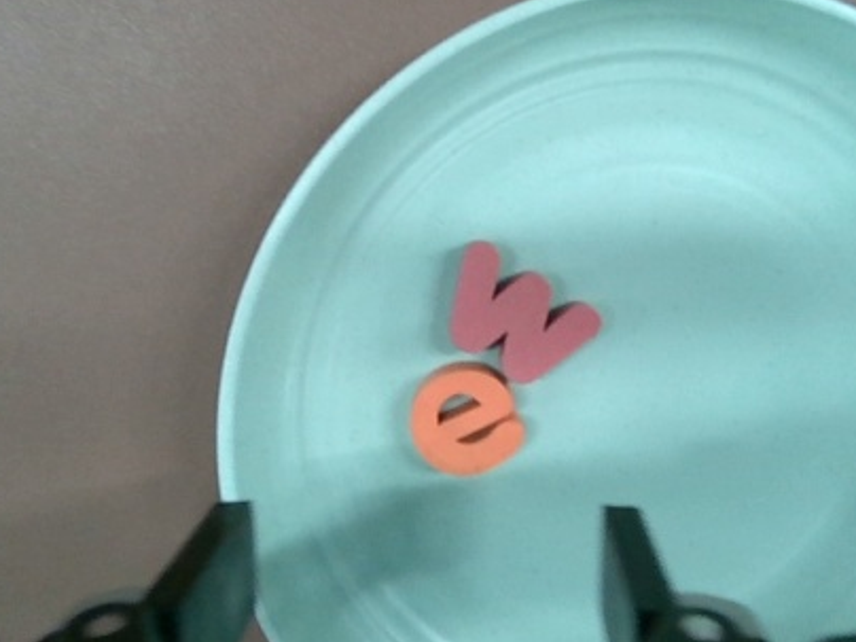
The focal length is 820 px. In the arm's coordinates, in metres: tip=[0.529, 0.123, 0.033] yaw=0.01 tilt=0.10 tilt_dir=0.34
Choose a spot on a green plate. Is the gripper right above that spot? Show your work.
Green plate: pixel (821, 265)
Going straight down, the gripper lands at: (427, 485)
Gap right in the picture: about 0.098 m
Gap up in the picture: about 0.050 m
Picture right, in the arm's axes = (cos(yaw), sin(yaw)) = (cos(0.01), sin(0.01)) = (1.000, 0.010)
Picture up, in the arm's axes = (-sin(yaw), cos(yaw)) = (-0.010, 1.000)
Move = gap right * picture right + gap up * picture up = 0.098 * (1.000, 0.010) + 0.050 * (-0.010, 1.000) = (0.098, 0.051) m
New position = tip + move = (0.529, 0.123) + (0.098, 0.051) = (0.627, 0.174) m
Distance to move = sqrt(0.098^2 + 0.051^2) = 0.110 m
Lined up (within 0.02 m)? 0.110 >= 0.02, so no
